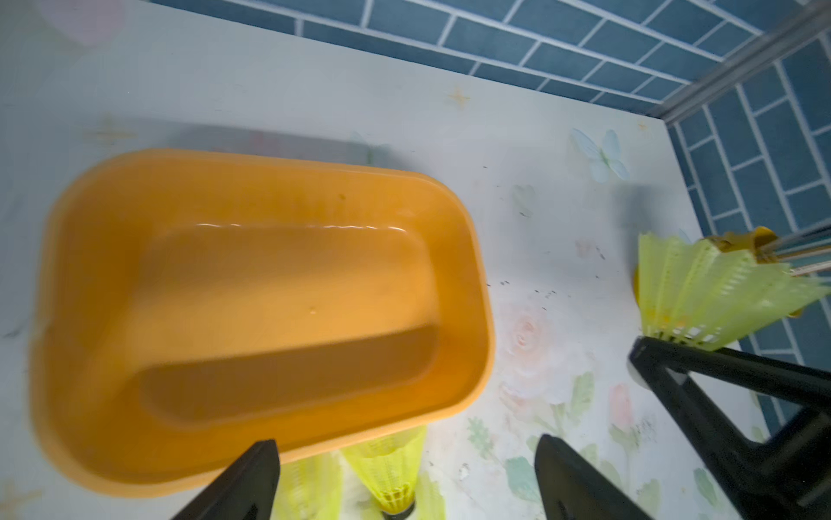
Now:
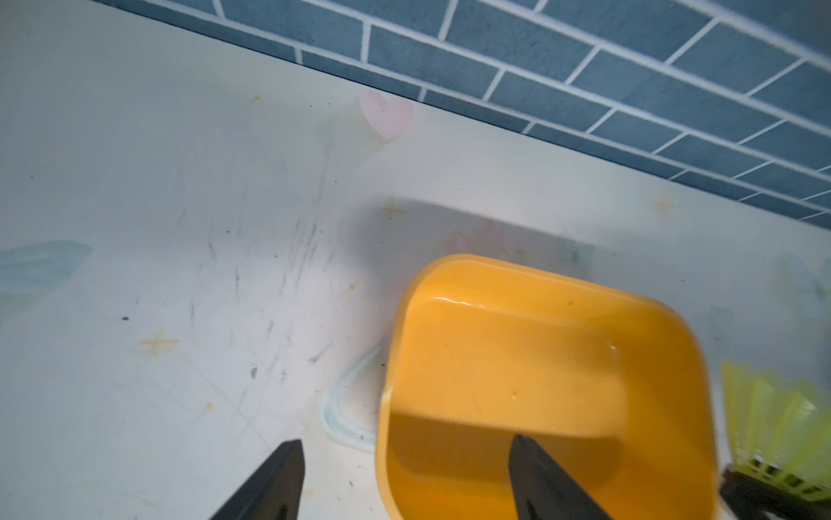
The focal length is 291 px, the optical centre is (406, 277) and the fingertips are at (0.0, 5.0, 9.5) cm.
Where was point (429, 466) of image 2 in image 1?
[212, 410]
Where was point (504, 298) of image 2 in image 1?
[265, 208]
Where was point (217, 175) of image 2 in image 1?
out of view
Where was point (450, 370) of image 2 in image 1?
[225, 302]
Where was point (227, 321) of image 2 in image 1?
out of view
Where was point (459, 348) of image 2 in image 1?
[235, 276]
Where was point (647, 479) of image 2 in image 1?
[452, 349]
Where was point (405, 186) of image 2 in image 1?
[130, 102]
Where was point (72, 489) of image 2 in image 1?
out of view
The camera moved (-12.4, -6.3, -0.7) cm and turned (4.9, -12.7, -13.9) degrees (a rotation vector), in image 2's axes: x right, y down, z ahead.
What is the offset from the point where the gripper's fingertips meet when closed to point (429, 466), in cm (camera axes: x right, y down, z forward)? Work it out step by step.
In image 1: (212, 410)
Lens distortion: small
Corrected for the turn = (212, 410) rotated by (-4.9, 12.7, 13.9) degrees = (264, 383)
Shift in x = 264 - 429 = -165 px
Pixels from centre = 264 - 406 = -142 px
Depth = (focal length × move right - pixels from centre × move ahead) / shift = (291 × (-12.4) - (-142) × (-0.7)) / (-165) = (-3608.4 - 99.4) / (-165) = -3707.8 / (-165) = 22.5 cm
Right of the camera ≈ 1.8 cm
Down from the camera ≈ 13.6 cm
Offset = (right, down, depth) - fingertips = (1.8, 13.6, 22.5) - (0.0, 5.0, 9.5) = (1.8, 8.6, 13.0) cm
Between the fingers? no
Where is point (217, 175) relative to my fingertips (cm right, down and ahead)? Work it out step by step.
In image 1: out of view, so can't triangulate
Depth ≈ 23.8 cm
Right of the camera ≈ -15.4 cm
Down from the camera ≈ -7.8 cm
Offset = (right, down, depth) - fingertips = (-15.4, -7.8, 23.8) - (0.0, 5.0, 9.5) = (-15.4, -12.8, 14.3) cm
Between the fingers? no
